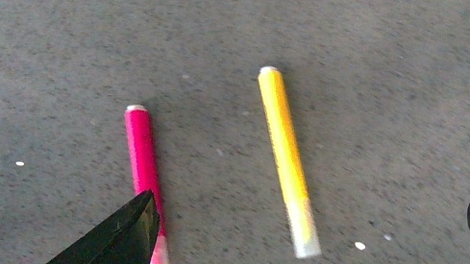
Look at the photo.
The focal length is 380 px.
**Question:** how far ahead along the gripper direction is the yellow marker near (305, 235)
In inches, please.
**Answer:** About 3.9in.

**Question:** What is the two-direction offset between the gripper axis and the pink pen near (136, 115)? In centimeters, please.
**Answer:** Left: 11.3cm, then down: 7.1cm.

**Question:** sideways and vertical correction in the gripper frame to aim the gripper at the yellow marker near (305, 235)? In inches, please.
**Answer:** Right: 0.4in, then down: 4.7in.

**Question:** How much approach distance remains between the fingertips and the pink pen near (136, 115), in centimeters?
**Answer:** About 17.0cm.

